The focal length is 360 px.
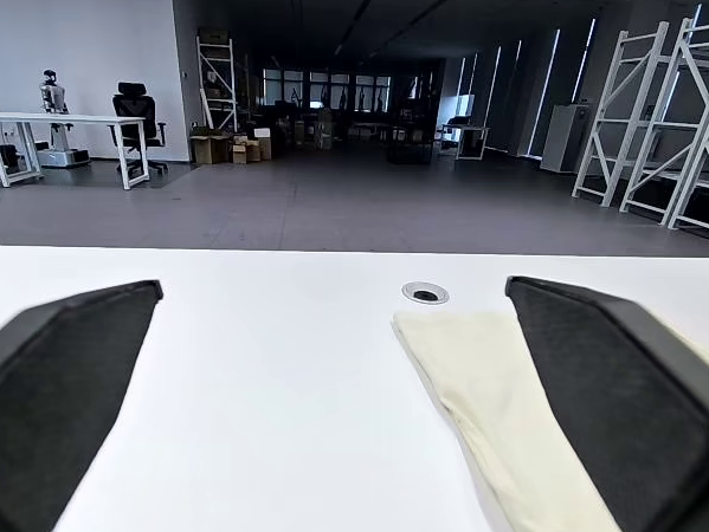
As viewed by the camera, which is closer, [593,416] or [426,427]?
[593,416]

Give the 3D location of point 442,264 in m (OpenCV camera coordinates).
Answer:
(0.155, -0.003, 0.630)

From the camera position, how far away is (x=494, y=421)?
289 millimetres

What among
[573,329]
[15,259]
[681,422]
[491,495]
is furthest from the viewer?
[15,259]

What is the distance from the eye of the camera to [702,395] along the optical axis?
4.6 cm

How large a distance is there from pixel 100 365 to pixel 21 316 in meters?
0.02

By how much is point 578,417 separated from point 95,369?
97 mm

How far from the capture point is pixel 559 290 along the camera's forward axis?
0.253 ft

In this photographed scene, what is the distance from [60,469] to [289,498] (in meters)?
0.20

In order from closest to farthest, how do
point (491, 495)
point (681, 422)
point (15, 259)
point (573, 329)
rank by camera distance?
point (681, 422), point (573, 329), point (491, 495), point (15, 259)

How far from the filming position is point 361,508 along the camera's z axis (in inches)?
8.52

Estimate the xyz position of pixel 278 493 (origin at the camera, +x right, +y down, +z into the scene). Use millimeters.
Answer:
(-48, 145, 223)

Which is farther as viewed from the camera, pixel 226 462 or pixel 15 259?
pixel 15 259

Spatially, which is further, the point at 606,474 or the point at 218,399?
the point at 218,399

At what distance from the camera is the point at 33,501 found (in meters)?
0.05

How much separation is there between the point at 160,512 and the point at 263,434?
0.251 feet

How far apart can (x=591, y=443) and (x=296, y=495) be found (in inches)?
8.23

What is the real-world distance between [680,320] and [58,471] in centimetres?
65.3

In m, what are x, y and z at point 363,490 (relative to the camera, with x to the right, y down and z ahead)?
(0.006, 0.146, 0.228)

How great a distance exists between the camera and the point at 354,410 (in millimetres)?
293

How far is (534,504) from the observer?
222 mm

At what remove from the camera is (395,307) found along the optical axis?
46.6cm

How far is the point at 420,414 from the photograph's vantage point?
0.29 m
